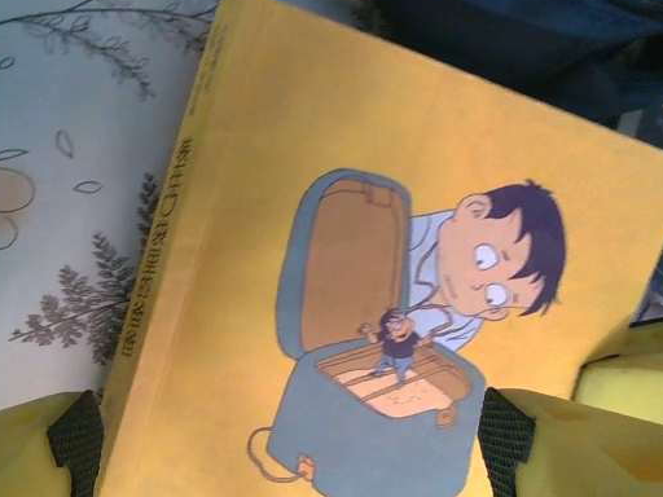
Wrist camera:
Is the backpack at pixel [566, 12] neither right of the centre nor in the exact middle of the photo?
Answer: no
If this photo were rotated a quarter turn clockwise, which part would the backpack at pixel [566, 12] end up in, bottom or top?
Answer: bottom
